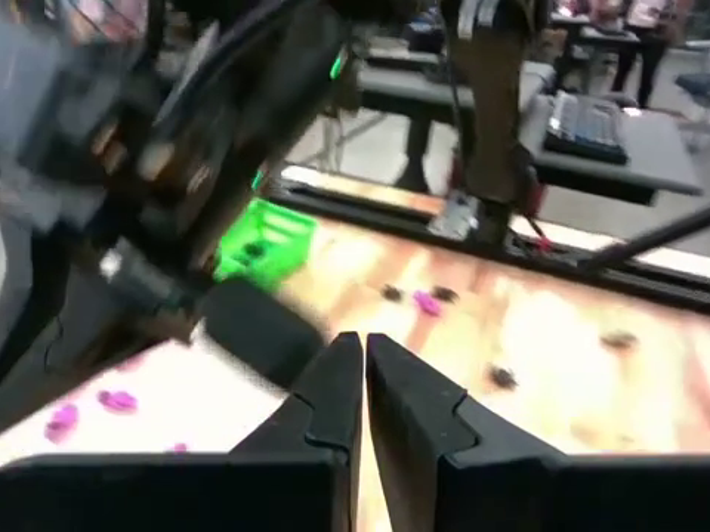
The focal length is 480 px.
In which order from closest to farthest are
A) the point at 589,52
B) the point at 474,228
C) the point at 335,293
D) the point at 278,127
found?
the point at 278,127 → the point at 335,293 → the point at 474,228 → the point at 589,52

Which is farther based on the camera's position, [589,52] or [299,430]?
[589,52]

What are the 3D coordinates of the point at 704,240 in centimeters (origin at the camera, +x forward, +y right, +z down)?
(272.4, 189.2, -14.1)

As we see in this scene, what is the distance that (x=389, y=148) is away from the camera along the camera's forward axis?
3.620 metres

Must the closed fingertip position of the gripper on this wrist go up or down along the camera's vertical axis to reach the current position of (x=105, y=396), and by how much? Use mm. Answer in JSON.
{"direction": "down", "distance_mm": 98}

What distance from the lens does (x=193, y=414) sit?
0.421 m

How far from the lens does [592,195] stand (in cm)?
100.8

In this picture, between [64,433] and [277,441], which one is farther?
[64,433]

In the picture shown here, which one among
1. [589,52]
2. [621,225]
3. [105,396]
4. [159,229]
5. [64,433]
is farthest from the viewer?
[589,52]

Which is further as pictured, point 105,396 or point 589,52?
point 589,52

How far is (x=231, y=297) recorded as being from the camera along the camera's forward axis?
149mm

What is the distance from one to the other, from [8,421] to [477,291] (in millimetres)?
553

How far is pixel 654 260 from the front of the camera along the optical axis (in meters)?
0.726

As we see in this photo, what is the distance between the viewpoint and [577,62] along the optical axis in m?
3.432

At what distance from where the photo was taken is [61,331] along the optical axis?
0.167 m

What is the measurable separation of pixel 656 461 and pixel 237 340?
0.121m

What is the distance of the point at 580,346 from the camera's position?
56.2 centimetres

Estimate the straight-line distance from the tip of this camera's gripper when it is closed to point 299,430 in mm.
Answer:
48

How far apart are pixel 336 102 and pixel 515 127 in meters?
0.360

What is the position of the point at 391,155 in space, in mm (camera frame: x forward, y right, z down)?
(3501, 252, -797)

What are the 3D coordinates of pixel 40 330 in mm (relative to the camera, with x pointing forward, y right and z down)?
(171, -119, 24)

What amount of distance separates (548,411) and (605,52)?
363.3 cm

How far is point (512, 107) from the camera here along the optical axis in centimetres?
49.3

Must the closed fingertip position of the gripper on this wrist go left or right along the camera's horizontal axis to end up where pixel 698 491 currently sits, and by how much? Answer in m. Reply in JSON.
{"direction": "right", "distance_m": 0.023}

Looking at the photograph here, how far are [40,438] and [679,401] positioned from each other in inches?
23.67

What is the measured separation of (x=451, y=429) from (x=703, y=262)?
0.849 m

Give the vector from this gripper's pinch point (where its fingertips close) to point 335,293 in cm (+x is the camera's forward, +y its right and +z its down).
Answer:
(49.7, -2.9, 1.4)
